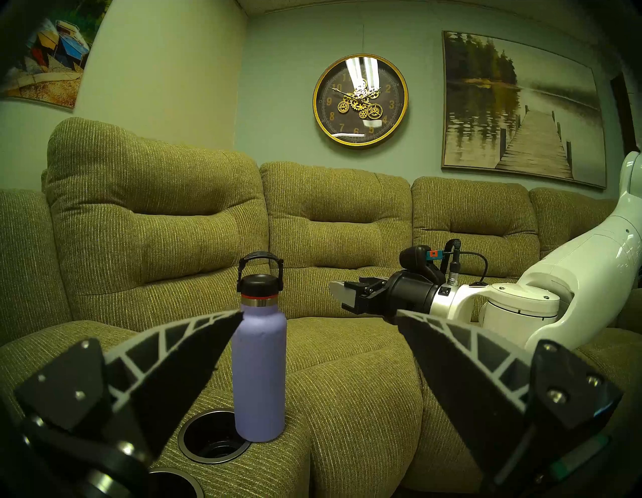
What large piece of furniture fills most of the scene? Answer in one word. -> Couch
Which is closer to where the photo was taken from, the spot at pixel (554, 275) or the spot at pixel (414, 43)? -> It looks like the spot at pixel (554, 275) is nearer.
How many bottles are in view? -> There is one bottle.
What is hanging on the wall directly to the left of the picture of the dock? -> A round clock
